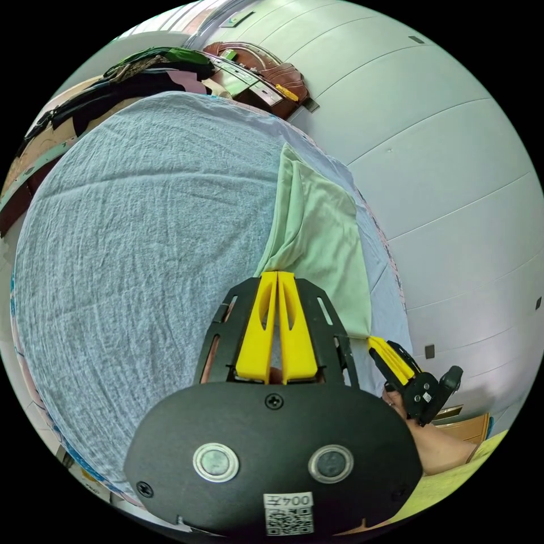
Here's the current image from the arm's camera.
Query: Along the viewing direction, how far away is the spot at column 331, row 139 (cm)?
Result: 83.1 centimeters.
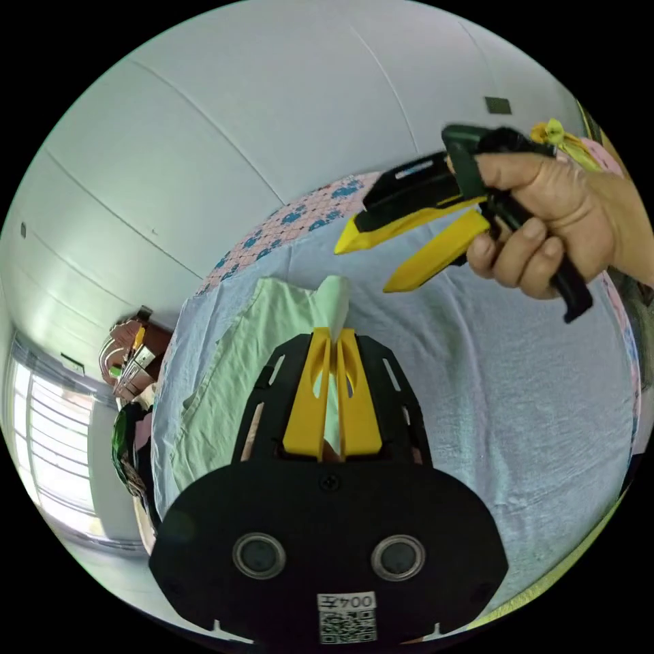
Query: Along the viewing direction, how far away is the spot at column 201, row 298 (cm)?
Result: 64.4 centimeters.
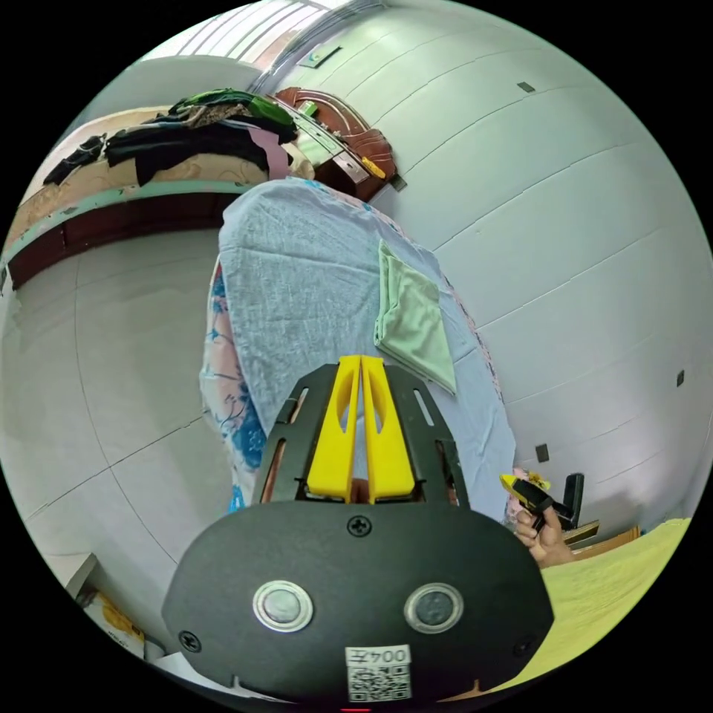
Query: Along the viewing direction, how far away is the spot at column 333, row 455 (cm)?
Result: 7.0 centimeters.
